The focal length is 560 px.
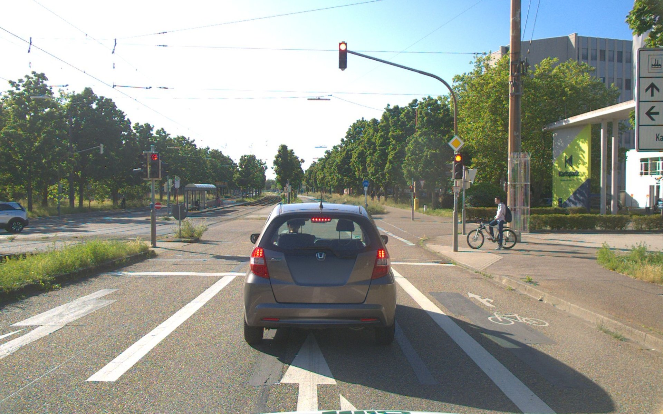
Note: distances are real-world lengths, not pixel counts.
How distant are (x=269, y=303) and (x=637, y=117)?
26.4 feet

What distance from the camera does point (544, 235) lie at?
26762mm

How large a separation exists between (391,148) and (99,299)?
59926 millimetres

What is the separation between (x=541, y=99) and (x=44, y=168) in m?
48.3

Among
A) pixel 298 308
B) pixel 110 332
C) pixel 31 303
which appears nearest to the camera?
pixel 298 308

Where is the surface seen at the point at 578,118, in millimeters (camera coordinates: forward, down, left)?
(46723, -6838, -20265)

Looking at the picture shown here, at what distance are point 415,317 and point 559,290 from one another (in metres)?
3.24

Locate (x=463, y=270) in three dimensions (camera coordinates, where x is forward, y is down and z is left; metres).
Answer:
(13.69, 1.56, -3.12)

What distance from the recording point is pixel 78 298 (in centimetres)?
882

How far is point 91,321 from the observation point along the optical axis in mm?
7178

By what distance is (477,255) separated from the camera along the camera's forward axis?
17191 mm

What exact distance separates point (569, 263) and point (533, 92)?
4371 cm

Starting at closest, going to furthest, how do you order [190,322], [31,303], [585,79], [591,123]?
[190,322] → [31,303] → [591,123] → [585,79]

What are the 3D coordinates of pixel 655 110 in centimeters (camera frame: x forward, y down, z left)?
(1023, -163, -585)

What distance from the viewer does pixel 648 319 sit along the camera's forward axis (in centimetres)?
722

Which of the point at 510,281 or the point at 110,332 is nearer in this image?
the point at 110,332

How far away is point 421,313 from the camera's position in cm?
808

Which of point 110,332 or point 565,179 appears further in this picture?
point 565,179

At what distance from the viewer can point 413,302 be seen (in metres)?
8.89

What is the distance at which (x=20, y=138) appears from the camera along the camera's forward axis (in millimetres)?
46813

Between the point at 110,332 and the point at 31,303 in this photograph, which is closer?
the point at 110,332

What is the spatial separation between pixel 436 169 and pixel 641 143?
43.9m

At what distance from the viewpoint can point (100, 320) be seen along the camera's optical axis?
723 cm
